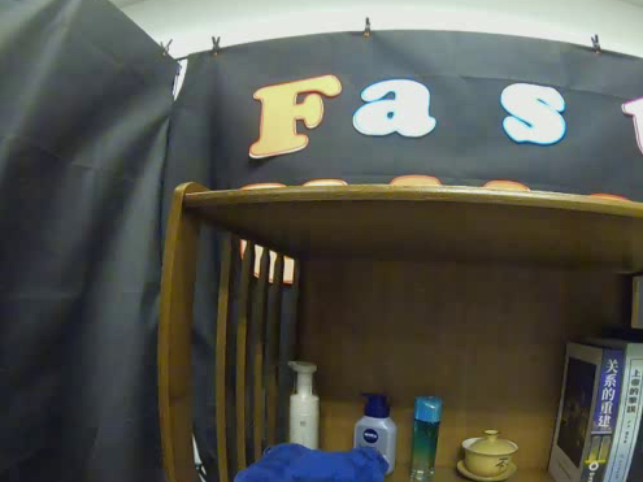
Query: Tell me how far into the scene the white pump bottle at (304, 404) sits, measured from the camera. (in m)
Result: 0.59
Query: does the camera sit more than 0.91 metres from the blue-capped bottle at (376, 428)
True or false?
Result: False.
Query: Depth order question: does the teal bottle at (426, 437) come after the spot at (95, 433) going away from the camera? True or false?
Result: False.
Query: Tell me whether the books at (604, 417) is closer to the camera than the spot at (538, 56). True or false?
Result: True.
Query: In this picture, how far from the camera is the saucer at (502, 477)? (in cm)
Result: 49
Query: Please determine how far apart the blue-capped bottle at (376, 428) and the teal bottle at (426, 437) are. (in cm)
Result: 8
